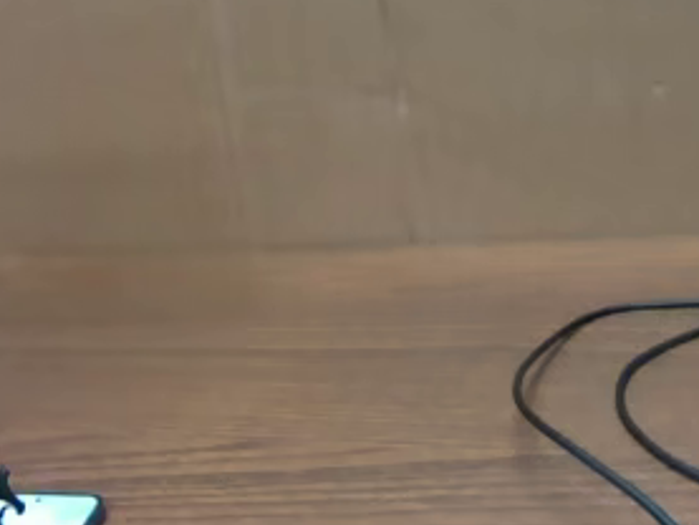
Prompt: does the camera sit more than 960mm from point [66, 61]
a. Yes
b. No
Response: b. No

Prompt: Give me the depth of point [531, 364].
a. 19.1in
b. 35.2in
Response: a. 19.1in

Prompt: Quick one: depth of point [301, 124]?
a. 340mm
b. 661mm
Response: b. 661mm

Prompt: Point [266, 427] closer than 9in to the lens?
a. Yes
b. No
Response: b. No

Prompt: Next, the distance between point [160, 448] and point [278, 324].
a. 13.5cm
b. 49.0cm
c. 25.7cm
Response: a. 13.5cm

